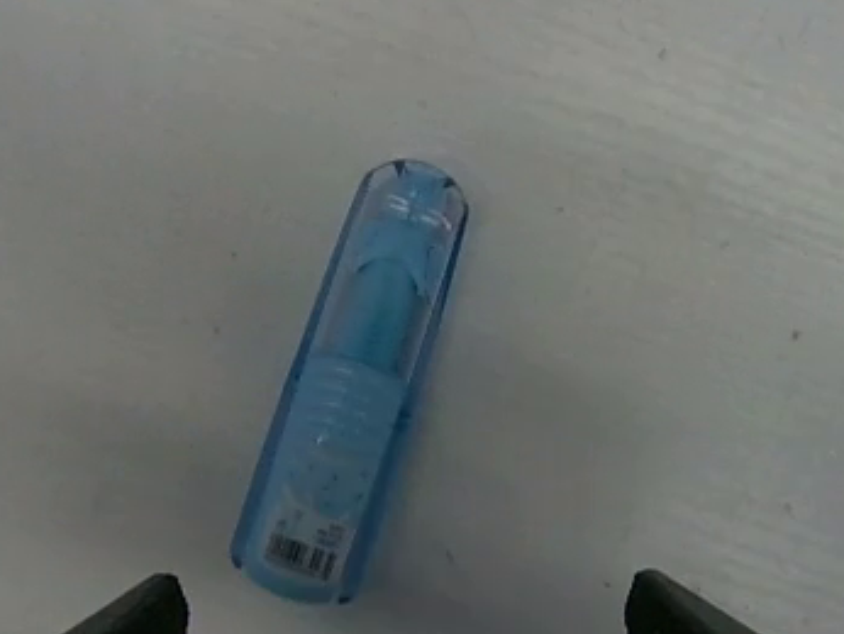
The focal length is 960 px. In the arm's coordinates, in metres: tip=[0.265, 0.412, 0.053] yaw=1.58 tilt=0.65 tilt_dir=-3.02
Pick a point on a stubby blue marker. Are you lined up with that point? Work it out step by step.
Stubby blue marker: pixel (354, 391)
Where the gripper would land, going straight down: (429, 498)
Error right in the picture ≈ -0.013 m
Error up in the picture ≈ 0.024 m
Picture right, in the arm's axes = (cos(yaw), sin(yaw)) = (cos(1.58), sin(1.58)) = (-0.009, 1.000)
Picture up, in the arm's axes = (-sin(yaw), cos(yaw)) = (-1.000, -0.009)
Move = error right × picture right + error up × picture up = -0.013 × (-0.009, 1.000) + 0.024 × (-1.000, -0.009) = (-0.024, -0.013) m
Target = tip + move = (0.265, 0.412) + (-0.024, -0.013) = (0.241, 0.399) m
Distance to move = √((-0.024)² + (-0.013)²) = 0.027 m
Lined up (within 0.02 m)? 0.027 ≥ 0.02, so no
